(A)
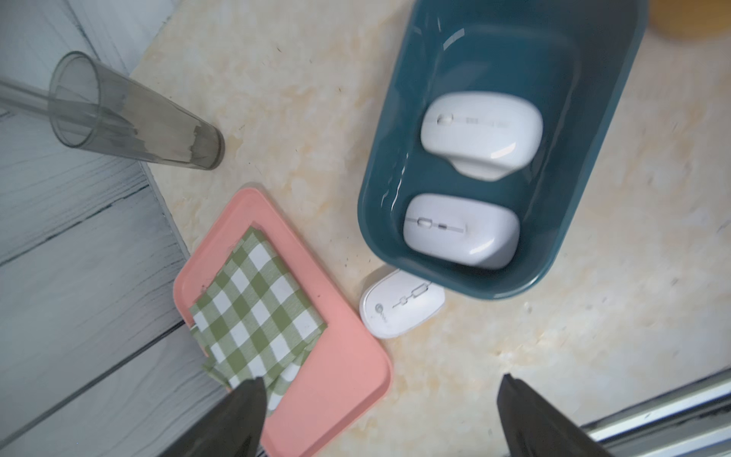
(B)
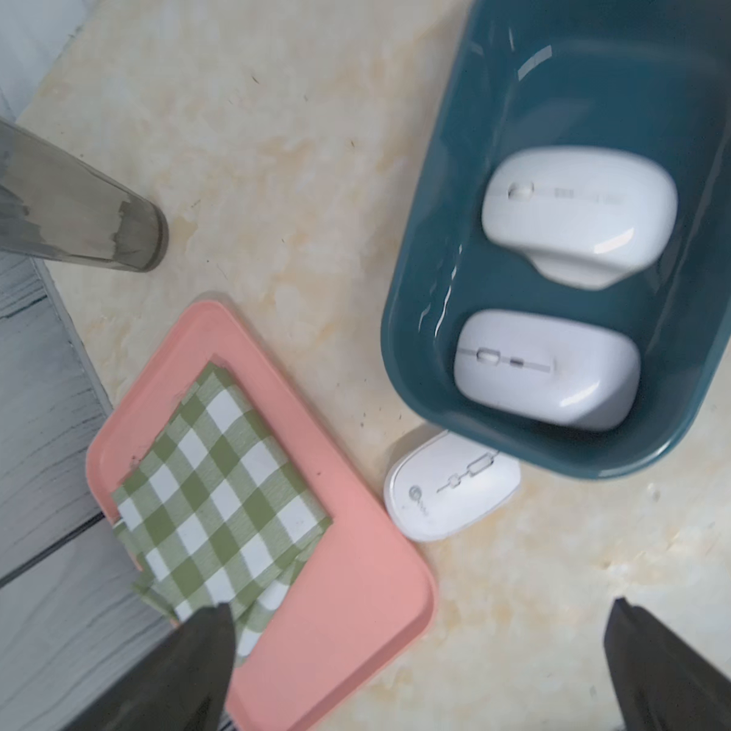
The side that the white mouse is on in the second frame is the right.
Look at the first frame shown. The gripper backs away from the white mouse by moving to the left.
